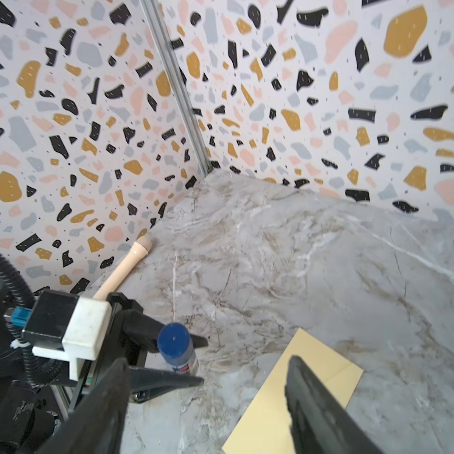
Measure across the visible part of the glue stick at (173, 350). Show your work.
Physical size ≈ 2.4 cm
Opposite edges: (162, 356), (192, 341)
Size in the image = √((192 - 162)² + (356 - 341)²) = 34 px
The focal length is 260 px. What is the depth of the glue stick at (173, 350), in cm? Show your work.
Depth = focal length × physical size / size in the image = 260 × 2.4 / 34 = 18.4 cm
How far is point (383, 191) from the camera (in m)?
0.595
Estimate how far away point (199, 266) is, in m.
0.651
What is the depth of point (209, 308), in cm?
55.6
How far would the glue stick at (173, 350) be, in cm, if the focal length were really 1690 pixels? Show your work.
Depth = focal length × physical size / size in the image = 1690 × 2.4 / 34 = 119.3 cm
